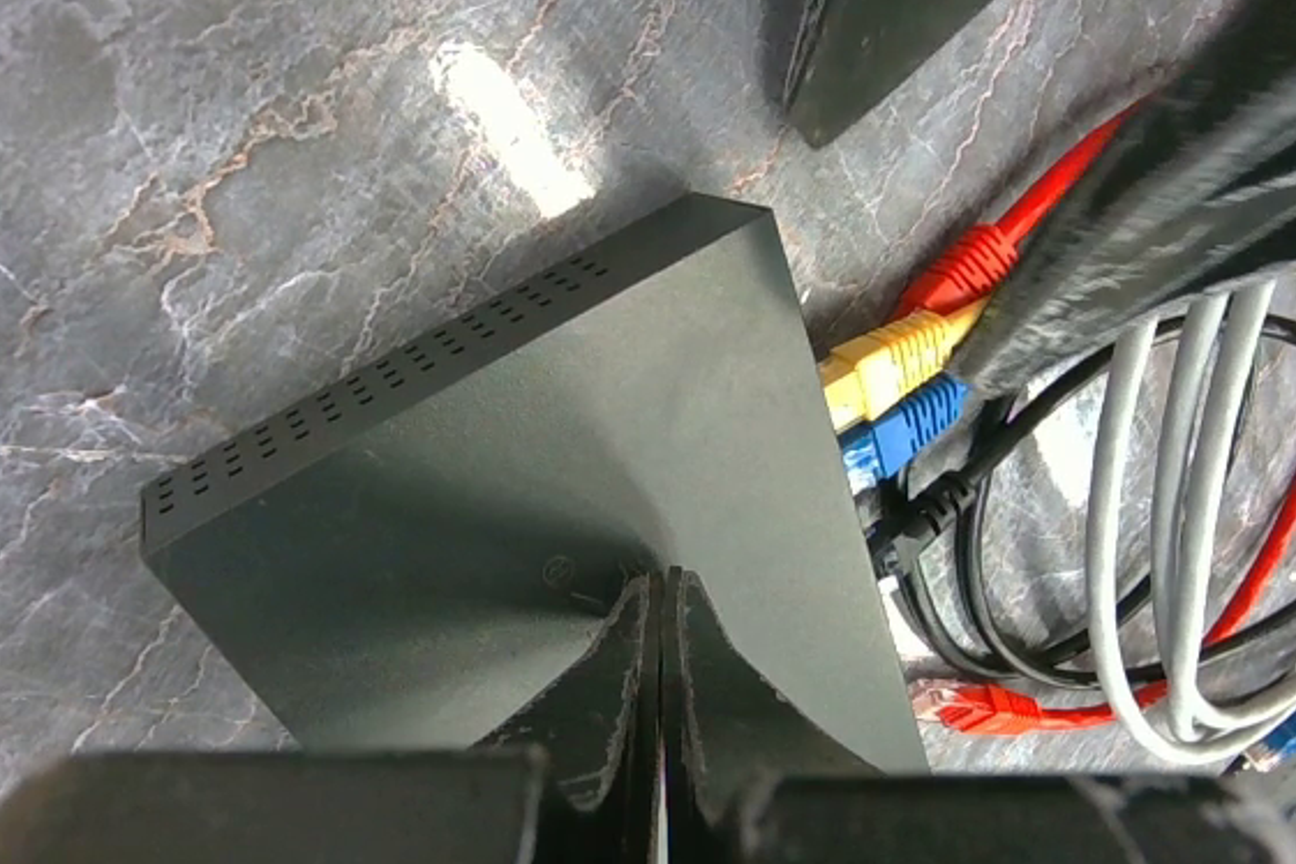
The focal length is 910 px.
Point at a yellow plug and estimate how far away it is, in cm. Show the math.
Pixel: (881, 366)
Edges: (892, 325), (918, 386)
Apparent size = sqrt((918 - 892)^2 + (386 - 325)^2) = 66 px
Actual size ≈ 1.3 cm
Distance from the camera = focal length * actual size / apparent size = 910 * 1.3 / 66 = 17.9 cm
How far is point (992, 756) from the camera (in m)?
0.269
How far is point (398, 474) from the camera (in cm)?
12.4
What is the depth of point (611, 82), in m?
0.144
